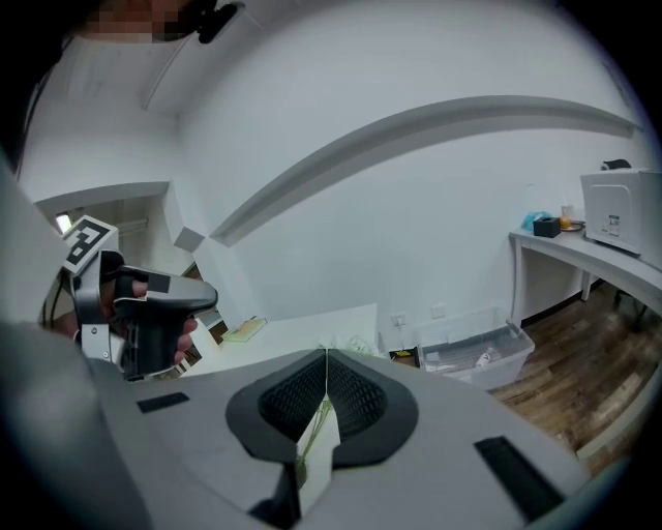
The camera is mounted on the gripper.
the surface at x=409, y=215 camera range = 770 mm
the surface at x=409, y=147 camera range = 645 mm
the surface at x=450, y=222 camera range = 702 mm
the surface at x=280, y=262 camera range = 1148 mm
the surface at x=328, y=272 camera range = 1046 mm
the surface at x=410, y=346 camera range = 1031 mm
